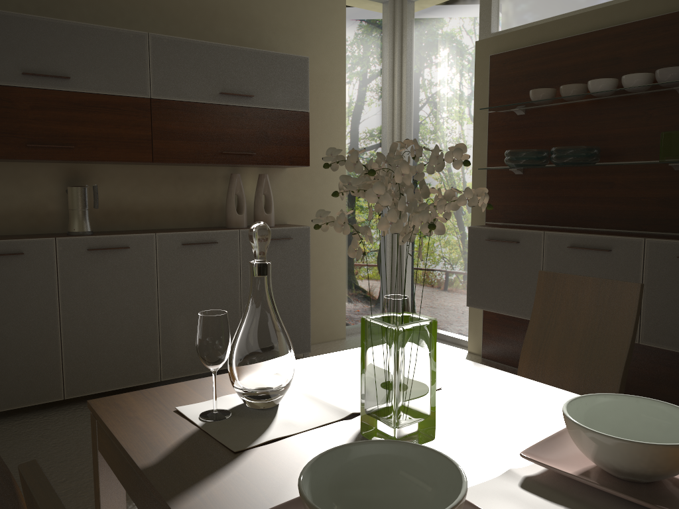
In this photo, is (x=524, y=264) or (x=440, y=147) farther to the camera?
(x=440, y=147)

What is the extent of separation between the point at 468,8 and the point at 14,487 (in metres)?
4.55

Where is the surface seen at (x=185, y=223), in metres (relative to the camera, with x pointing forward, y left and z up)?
(4.18, 1.09, 0.22)

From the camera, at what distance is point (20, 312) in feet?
10.9

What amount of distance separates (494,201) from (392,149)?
3.30 metres

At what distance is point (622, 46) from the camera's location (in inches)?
136

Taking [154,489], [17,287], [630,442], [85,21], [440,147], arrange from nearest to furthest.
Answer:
1. [630,442]
2. [154,489]
3. [17,287]
4. [85,21]
5. [440,147]

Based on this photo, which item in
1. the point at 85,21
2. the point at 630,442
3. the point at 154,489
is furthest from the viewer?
the point at 85,21

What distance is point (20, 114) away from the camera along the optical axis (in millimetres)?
3230

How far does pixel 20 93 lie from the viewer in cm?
322

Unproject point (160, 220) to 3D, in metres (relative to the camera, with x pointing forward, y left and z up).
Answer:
(4.07, 1.24, 0.24)

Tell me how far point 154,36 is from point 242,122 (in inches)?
29.6

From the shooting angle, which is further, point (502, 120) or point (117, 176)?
point (502, 120)

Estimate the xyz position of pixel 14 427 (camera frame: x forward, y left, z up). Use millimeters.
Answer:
(3216, 1779, -945)

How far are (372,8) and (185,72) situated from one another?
2.09m

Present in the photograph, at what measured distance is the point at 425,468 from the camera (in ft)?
2.93

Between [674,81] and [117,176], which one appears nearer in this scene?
[674,81]

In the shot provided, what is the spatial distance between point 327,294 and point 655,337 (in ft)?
8.42

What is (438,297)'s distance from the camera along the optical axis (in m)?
5.08

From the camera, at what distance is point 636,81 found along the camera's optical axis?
321 centimetres

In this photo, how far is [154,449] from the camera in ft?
3.76

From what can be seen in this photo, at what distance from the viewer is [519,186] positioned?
4125 millimetres

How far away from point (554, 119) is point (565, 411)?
3.22m
